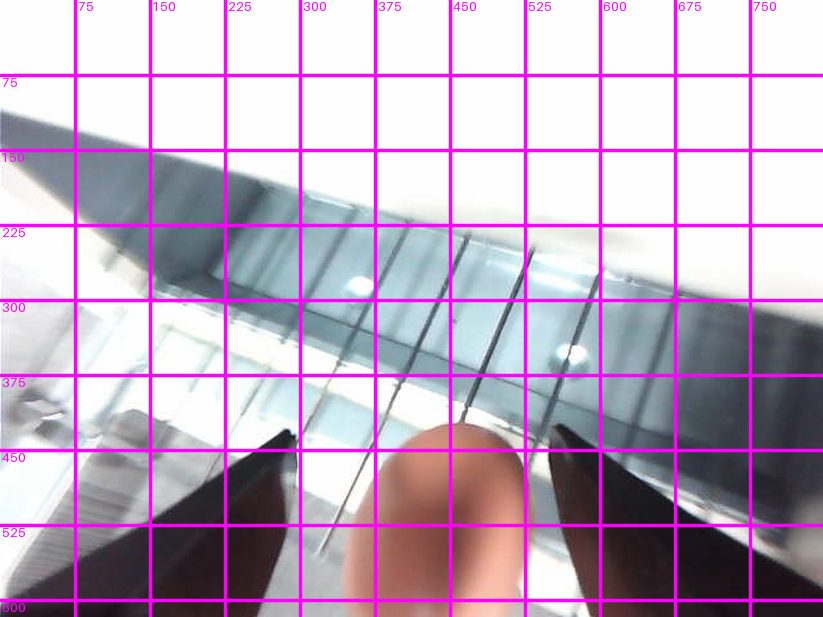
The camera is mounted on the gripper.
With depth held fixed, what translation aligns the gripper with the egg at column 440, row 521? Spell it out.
three millimetres to the right; twenty millimetres down

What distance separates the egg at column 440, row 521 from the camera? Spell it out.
one hundred thirty millimetres

